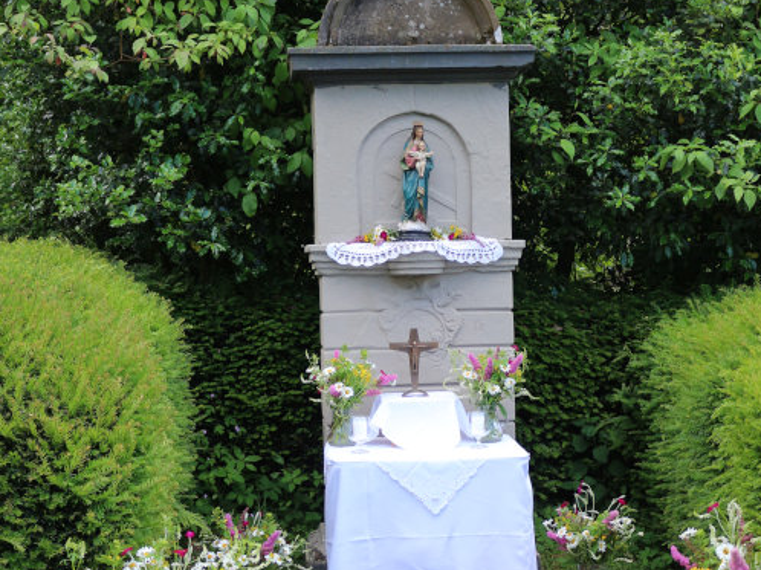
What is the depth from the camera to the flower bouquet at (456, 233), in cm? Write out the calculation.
Edge pixels: (431, 234), (475, 235)
True size across the view ≈ 26.9 cm
Apparent size = sqrt((475 - 431)^2 + (235 - 234)^2) = 44 px
Focal length ≈ 1050 px
Depth = focal length * true size / apparent size = 1050 * 26.9 / 44 = 641.9 cm
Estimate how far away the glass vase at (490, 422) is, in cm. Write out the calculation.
Edge pixels: (490, 406), (489, 442)
True size across the view ≈ 20.5 cm
Apparent size = sqrt((490 - 489)^2 + (442 - 406)^2) = 36 px
Depth = focal length * true size / apparent size = 1050 * 20.5 / 36 = 597.9 cm
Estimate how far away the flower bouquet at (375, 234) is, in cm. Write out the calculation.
Edge pixels: (348, 243), (395, 230)
True size across the view ≈ 29.4 cm
Apparent size = sqrt((395 - 348)^2 + (243 - 230)^2) = 49 px
Depth = focal length * true size / apparent size = 1050 * 29.4 / 49 = 630.0 cm
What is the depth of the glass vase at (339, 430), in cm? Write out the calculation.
Edge pixels: (339, 414), (339, 446)
True size across the view ≈ 18.1 cm
Apparent size = 446 - 414 = 32 px
Depth = focal length * true size / apparent size = 1050 * 18.1 / 32 = 593.9 cm
